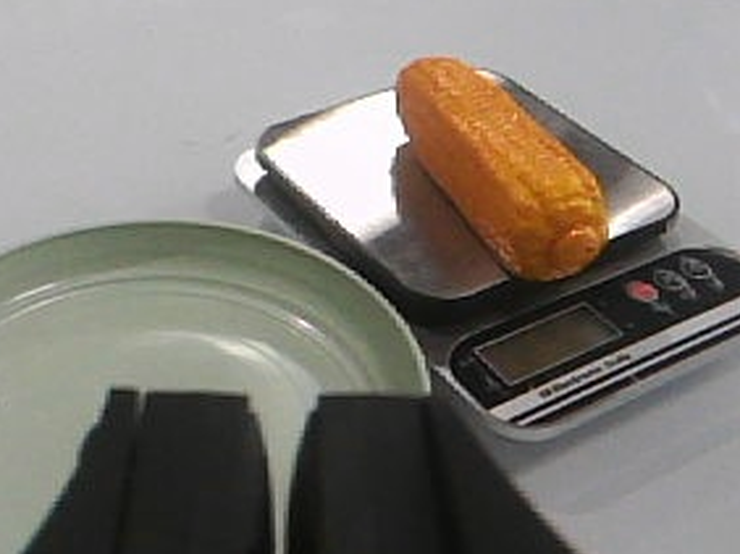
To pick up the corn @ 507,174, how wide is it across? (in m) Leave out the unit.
0.044
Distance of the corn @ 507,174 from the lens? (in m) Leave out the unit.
0.471
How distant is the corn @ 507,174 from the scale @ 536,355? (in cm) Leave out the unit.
6.7
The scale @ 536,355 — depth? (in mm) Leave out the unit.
467
